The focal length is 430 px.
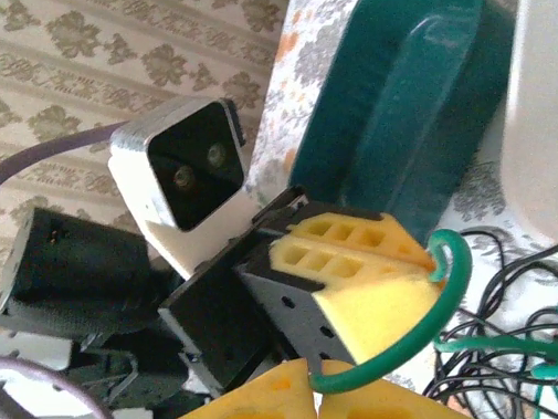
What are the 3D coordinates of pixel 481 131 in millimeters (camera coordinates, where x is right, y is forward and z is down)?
(146, 303, -57)

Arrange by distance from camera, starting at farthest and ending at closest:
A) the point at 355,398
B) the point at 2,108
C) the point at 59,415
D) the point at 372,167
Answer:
the point at 2,108, the point at 372,167, the point at 59,415, the point at 355,398

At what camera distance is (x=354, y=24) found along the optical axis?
390 millimetres

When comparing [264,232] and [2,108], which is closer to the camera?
[264,232]

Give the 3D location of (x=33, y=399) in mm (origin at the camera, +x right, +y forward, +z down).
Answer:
(-148, 266, 115)

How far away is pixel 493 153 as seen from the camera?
11.97 inches

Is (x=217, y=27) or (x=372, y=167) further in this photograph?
(x=217, y=27)

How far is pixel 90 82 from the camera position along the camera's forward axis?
689mm

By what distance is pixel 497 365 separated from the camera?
0.885ft

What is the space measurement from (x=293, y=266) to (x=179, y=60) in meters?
0.658

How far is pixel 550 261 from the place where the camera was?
0.252 meters

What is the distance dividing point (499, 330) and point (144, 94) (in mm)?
638

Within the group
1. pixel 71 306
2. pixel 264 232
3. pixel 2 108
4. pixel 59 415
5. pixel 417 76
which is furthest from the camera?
pixel 2 108

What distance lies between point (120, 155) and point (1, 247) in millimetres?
633

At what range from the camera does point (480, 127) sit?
0.300m

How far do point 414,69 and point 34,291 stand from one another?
34.8 cm

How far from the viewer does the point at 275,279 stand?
154 mm

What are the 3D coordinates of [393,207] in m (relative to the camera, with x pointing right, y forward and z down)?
(0.080, 0.295, -0.002)

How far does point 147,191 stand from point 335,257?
0.074 meters

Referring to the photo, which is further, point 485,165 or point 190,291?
point 485,165

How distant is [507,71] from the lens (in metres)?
0.287

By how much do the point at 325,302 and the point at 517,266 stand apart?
0.621 ft

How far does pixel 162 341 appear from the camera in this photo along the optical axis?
26.6 centimetres
